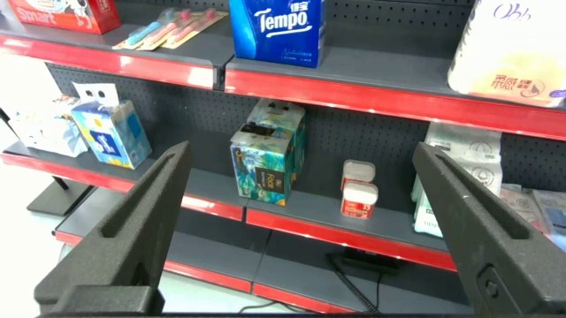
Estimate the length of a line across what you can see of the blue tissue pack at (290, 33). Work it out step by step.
True size: about 15.7 cm
Opposite edges: (233, 33), (324, 33)
Size in the image = 324 - 233 = 91 px
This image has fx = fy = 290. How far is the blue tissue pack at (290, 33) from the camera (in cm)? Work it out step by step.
Depth = focal length * true size / size in the image = 290 * 15.7 / 91 = 50.0 cm
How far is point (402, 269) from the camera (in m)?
1.002
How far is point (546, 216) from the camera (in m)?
0.699
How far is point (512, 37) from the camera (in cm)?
37.6
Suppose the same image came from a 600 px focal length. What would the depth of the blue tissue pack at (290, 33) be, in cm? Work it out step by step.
Depth = focal length * true size / size in the image = 600 * 15.7 / 91 = 103.5 cm
